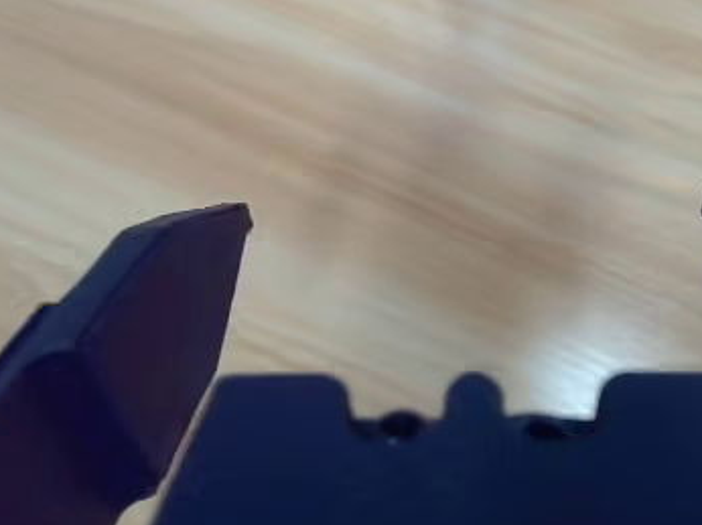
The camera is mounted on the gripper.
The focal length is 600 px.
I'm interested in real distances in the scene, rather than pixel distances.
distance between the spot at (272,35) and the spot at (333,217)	90 millimetres
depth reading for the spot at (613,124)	242 millimetres
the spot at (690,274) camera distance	232 millimetres
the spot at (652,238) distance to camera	236 millimetres
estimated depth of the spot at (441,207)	262 millimetres
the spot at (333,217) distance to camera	275 millimetres
